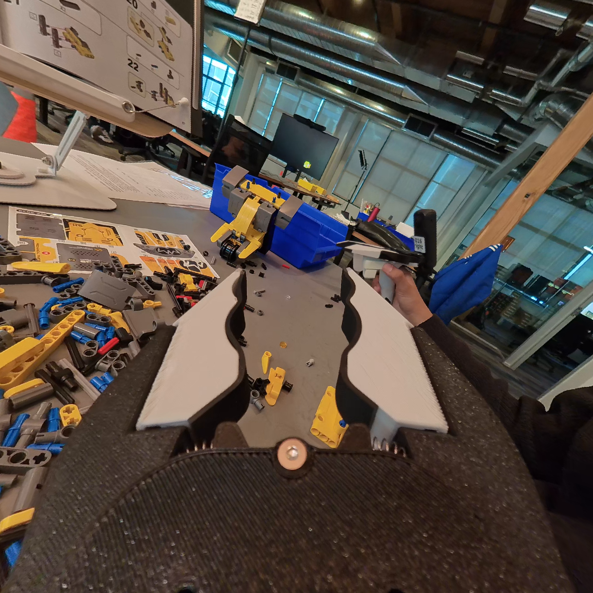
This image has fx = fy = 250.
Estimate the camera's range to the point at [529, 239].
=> 4.777 m
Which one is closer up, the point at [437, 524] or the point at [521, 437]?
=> The point at [437, 524]
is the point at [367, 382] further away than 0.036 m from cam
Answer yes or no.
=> Yes
